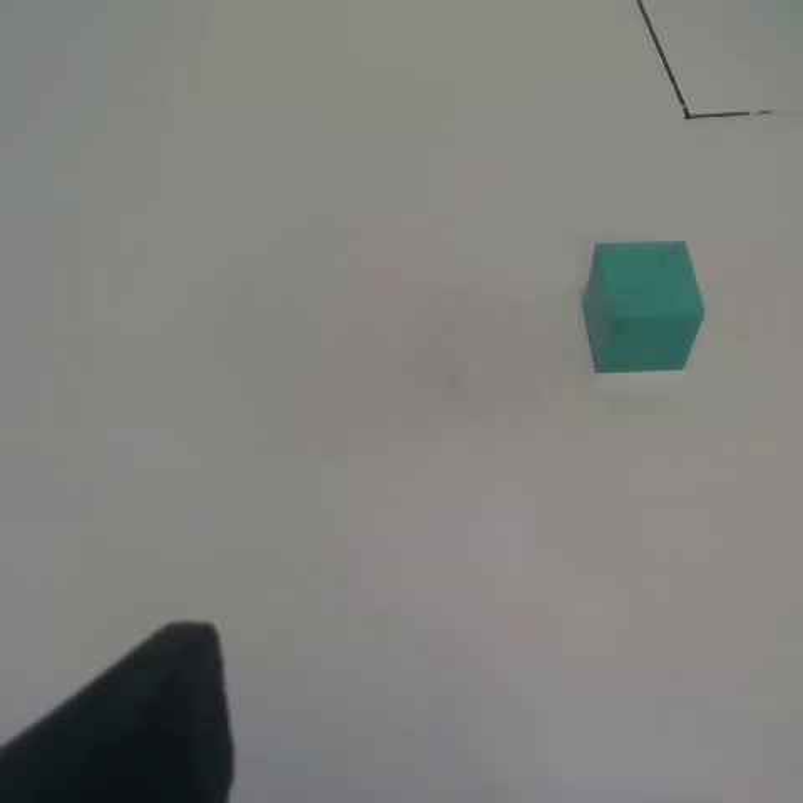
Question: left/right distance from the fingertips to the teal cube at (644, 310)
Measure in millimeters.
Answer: right 38 mm

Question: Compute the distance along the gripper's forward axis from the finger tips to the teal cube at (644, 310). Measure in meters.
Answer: roughly 0.280 m

